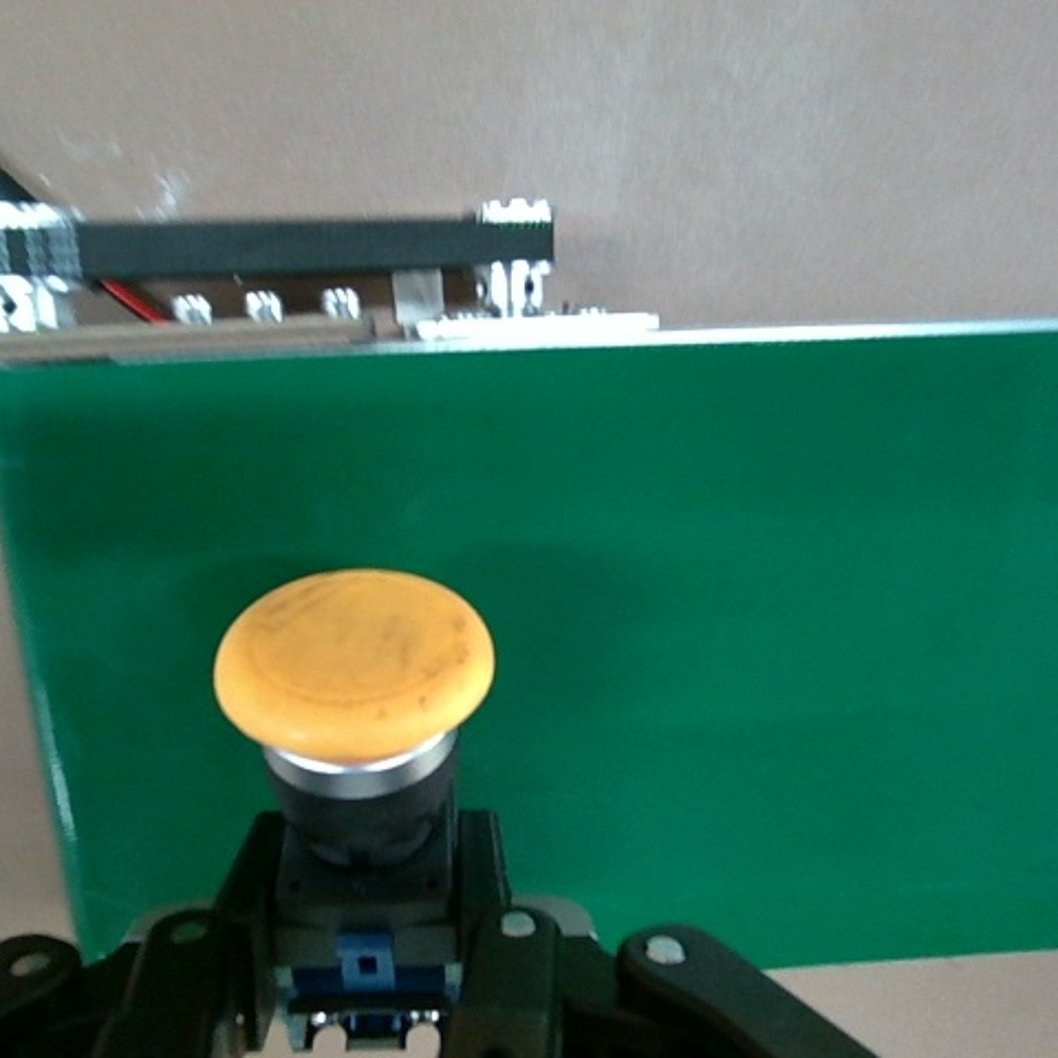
Q: Calculate the distance from the green tray near (799, 578) to the yellow-orange-capped button near (347, 666).
1: 4.1 inches
2: 7.0 inches
A: 1
Q: Tell me which of the yellow-orange-capped button and the green tray is more distant from the lens.
1: the yellow-orange-capped button
2: the green tray
A: 2
Q: I need the width of the yellow-orange-capped button.
1: 0.8 inches
2: 1.6 inches
A: 2
